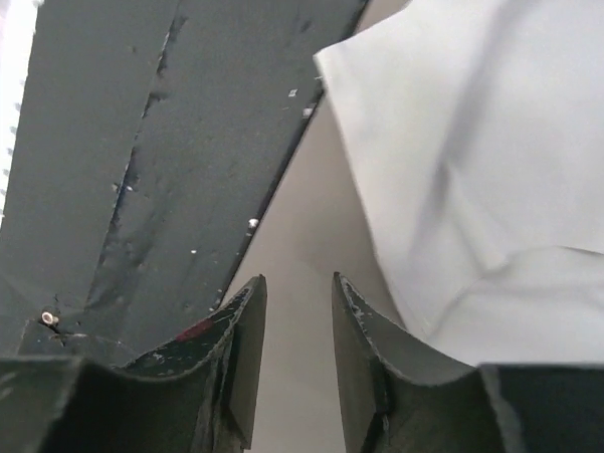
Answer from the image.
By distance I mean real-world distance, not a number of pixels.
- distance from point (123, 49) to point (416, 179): 5.0 inches
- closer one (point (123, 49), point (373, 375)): point (373, 375)
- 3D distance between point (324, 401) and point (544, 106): 6.5 inches
